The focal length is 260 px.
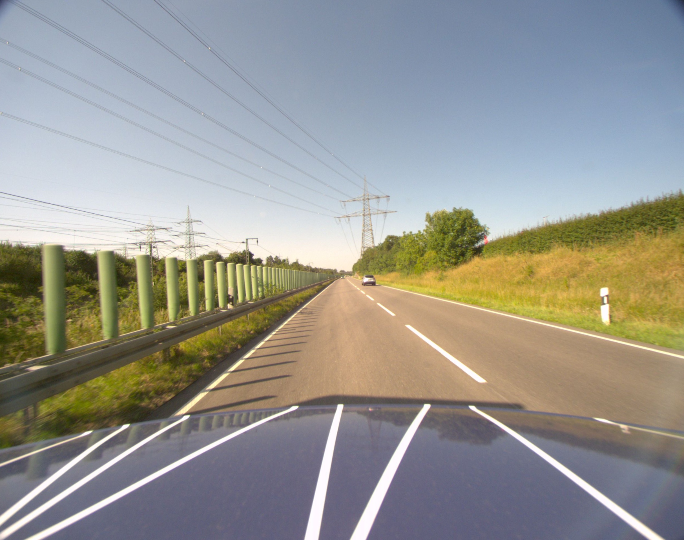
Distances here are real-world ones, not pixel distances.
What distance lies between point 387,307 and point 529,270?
9165 millimetres

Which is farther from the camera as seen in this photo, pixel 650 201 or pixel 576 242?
pixel 576 242

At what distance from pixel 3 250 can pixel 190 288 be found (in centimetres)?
4093

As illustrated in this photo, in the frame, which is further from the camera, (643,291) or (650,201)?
(650,201)

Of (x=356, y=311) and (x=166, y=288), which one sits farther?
(x=356, y=311)

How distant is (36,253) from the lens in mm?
30734

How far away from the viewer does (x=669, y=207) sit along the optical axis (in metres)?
11.5

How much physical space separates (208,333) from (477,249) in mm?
28893

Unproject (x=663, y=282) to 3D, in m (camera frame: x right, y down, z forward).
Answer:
(10.72, 0.44, 8.64)

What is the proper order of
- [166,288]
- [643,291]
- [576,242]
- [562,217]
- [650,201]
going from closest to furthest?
[166,288], [643,291], [650,201], [576,242], [562,217]

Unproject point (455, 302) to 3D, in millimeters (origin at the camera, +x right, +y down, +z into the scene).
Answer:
(5941, 1727, 13486)

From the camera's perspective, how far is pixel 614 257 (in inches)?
463

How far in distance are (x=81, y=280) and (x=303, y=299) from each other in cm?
3090

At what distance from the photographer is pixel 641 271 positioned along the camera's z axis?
30.0 ft

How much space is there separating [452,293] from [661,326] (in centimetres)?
1167

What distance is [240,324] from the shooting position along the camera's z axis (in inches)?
320

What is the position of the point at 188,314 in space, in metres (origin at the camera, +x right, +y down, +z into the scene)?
(-3.22, 0.94, 5.31)

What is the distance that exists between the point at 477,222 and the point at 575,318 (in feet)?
73.5

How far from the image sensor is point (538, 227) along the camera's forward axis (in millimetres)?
20298

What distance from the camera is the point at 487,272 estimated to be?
1986cm

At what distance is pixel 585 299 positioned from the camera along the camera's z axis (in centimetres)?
900

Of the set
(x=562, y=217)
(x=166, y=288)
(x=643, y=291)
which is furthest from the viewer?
(x=562, y=217)

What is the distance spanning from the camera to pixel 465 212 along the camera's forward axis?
26598 millimetres
